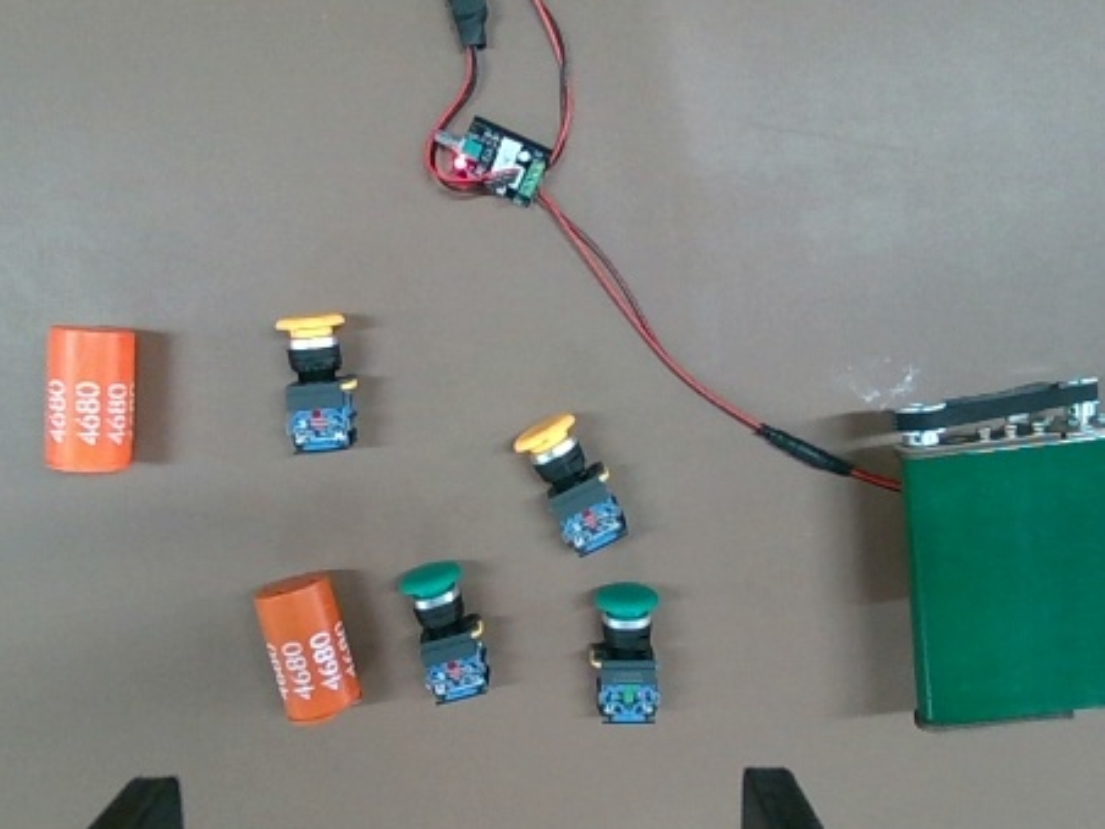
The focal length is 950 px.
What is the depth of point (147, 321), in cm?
56.4
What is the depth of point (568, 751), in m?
0.594
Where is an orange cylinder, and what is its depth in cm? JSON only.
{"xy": [301, 619], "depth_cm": 54.6}
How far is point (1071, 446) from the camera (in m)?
0.492
